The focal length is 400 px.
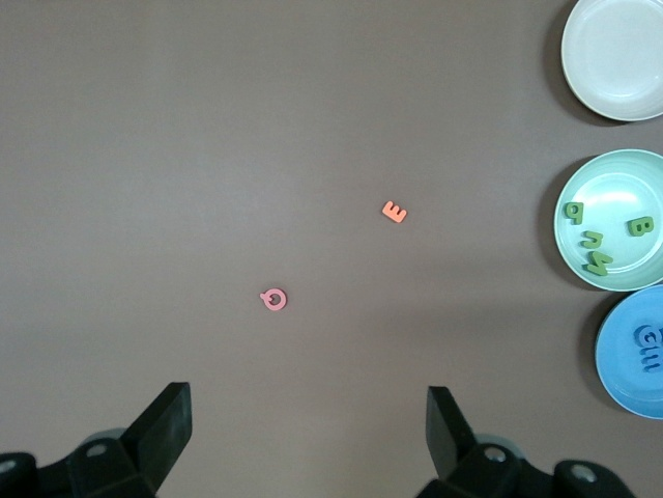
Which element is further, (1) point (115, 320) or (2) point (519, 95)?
(1) point (115, 320)

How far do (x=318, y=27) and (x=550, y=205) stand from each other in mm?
422

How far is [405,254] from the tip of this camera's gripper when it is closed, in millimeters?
445

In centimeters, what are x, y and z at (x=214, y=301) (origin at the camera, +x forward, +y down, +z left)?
(60.2, 7.2, 18.0)

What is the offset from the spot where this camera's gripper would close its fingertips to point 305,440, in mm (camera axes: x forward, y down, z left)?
(451, 225, 35)

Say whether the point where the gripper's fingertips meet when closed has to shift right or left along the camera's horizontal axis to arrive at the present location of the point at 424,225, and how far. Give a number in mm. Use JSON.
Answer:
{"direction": "right", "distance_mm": 141}

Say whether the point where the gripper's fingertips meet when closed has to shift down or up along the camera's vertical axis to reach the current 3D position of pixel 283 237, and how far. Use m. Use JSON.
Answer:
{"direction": "up", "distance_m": 0.086}

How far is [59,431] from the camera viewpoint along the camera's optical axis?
623mm

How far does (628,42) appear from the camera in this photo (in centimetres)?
55.8

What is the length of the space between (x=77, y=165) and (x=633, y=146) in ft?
2.666

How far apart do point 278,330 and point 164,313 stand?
175 millimetres

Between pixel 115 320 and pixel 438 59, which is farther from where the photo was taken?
pixel 115 320

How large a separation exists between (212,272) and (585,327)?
1.840 ft

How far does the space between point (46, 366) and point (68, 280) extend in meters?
0.141

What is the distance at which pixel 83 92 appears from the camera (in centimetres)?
58.4

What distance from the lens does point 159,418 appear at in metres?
0.123

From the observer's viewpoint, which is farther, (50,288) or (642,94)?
(50,288)

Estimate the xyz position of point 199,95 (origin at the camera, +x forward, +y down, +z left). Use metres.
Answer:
(0.580, -0.229, 0.197)

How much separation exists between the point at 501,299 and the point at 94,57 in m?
0.693

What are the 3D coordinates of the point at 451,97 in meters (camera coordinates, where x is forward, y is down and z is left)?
(0.572, -0.224, -0.167)

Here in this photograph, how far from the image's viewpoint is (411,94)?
1.882 feet

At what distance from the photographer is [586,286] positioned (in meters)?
0.587

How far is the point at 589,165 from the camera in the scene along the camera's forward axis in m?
0.552

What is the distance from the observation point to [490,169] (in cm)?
57.9

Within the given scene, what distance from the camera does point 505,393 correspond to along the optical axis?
0.602m
